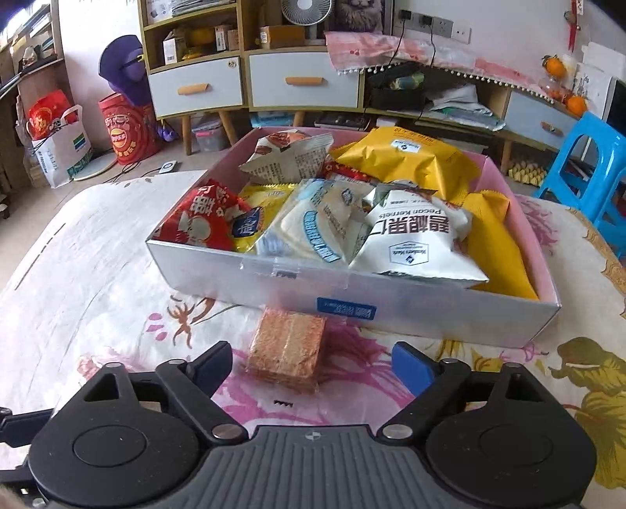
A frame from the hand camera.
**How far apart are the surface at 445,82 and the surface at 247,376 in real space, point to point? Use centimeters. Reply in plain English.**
It comes to 109.1 cm.

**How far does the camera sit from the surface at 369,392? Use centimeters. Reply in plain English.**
Its depth is about 14.1 cm.

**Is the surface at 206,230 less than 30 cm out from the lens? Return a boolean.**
True

